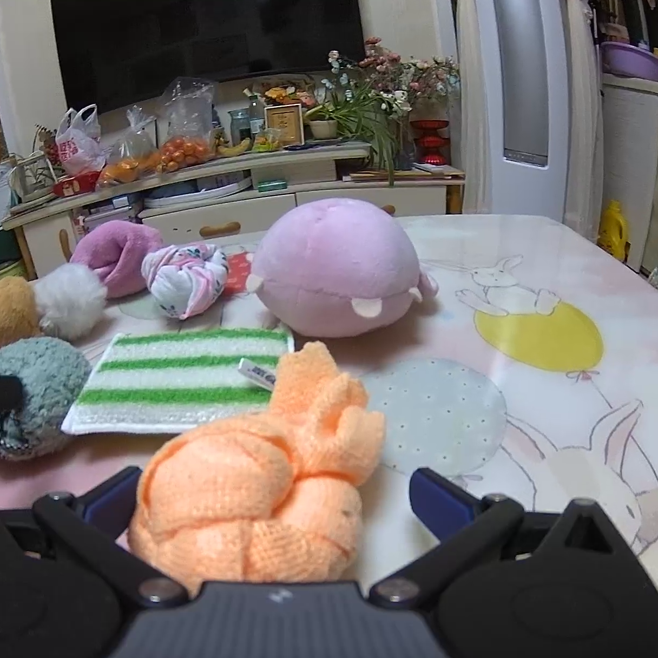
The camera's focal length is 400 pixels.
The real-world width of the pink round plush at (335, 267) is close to 9.4 cm.
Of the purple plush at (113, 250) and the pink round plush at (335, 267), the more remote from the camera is the purple plush.
